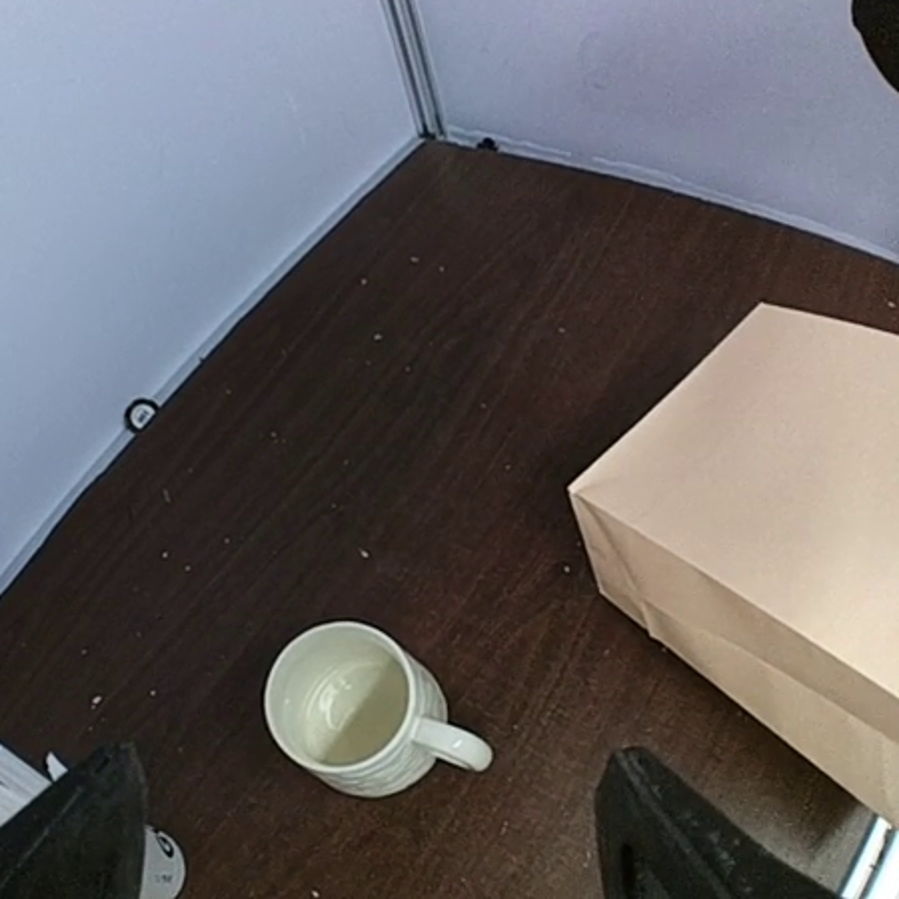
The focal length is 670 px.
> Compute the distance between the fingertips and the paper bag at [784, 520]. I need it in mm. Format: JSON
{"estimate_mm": 281}
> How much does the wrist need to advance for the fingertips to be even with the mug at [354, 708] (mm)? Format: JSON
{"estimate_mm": 249}
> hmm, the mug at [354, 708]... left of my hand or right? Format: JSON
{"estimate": "left"}
